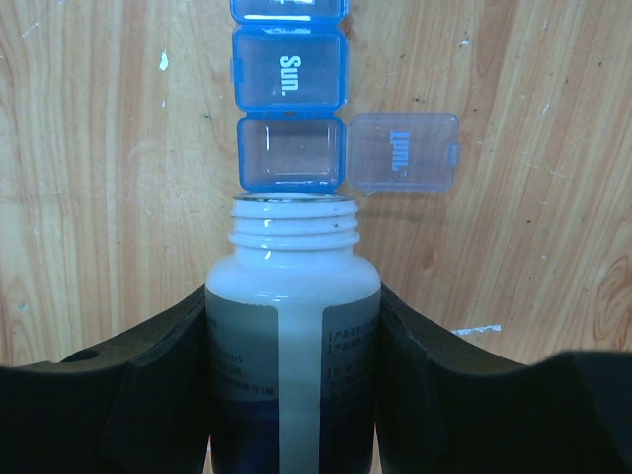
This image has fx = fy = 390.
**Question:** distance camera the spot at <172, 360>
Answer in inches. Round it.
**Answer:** Around 3 in.

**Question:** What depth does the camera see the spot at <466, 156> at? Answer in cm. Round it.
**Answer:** Approximately 17 cm.

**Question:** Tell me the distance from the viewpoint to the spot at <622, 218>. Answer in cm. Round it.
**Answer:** Around 18 cm.

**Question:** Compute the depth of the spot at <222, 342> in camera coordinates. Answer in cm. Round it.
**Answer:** Maybe 10 cm.

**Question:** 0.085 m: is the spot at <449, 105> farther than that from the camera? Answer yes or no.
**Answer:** Yes.

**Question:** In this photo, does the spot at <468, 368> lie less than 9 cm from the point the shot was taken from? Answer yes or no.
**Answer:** Yes.

